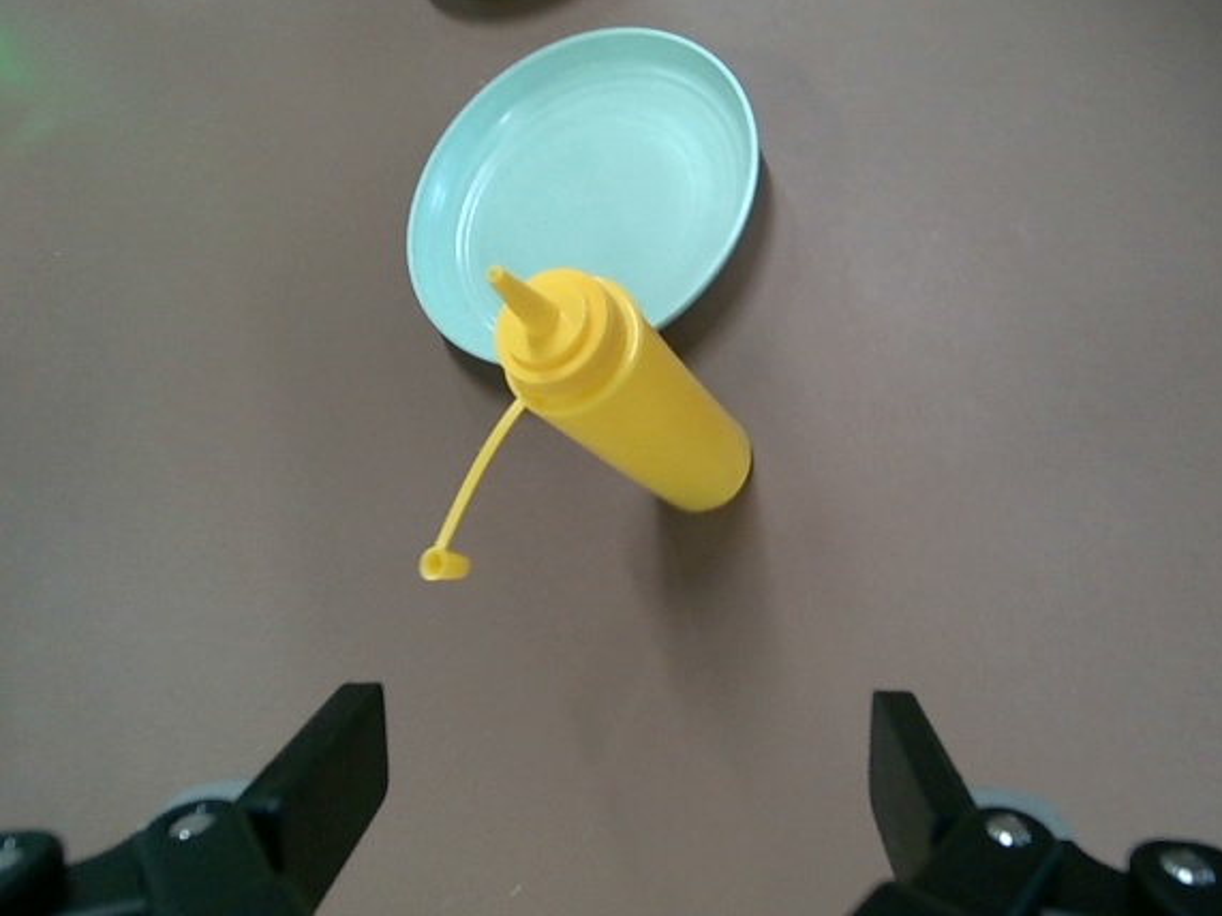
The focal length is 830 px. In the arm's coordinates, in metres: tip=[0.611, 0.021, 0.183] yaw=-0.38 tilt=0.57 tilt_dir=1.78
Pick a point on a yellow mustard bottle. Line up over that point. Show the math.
Yellow mustard bottle: pixel (634, 403)
Where the gripper would land: (816, 704)
Offset right in the image ≈ -0.030 m
Offset up in the image ≈ 0.090 m
Image right, in the arm's axes = (cos(yaw), sin(yaw)) = (cos(-0.38), sin(-0.38)) = (0.929, -0.371)
Image up, in the arm's axes = (-sin(yaw), cos(yaw)) = (0.371, 0.929)
Move = offset right × image right + offset up × image up = -0.030 × (0.929, -0.371) + 0.090 × (0.371, 0.929) = (0.006, 0.095) m
Goal = tip + move = (0.611, 0.021) + (0.006, 0.095) = (0.617, 0.116) m
Length of the move = √(0.006² + 0.095²) = 0.095 m
Lined up before moving (within 0.02 m)? 0.095 ≥ 0.02, so no
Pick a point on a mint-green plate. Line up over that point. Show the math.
Mint-green plate: pixel (589, 178)
Where the gripper would land: (816, 704)
Offset right in the image ≈ -0.106 m
Offset up in the image ≈ 0.268 m
Image right, in the arm's axes = (cos(yaw), sin(yaw)) = (cos(-0.38), sin(-0.38)) = (0.929, -0.371)
Image up, in the arm's axes = (-sin(yaw), cos(yaw)) = (0.371, 0.929)
Move = offset right × image right + offset up × image up = -0.106 × (0.929, -0.371) + 0.268 × (0.371, 0.929) = (0.001, 0.288) m
Goal = tip + move = (0.611, 0.021) + (0.001, 0.288) = (0.612, 0.309) m
Length of the move = √(0.001² + 0.288²) = 0.288 m
Lined up before moving (within 0.02 m)? 0.288 ≥ 0.02, so no
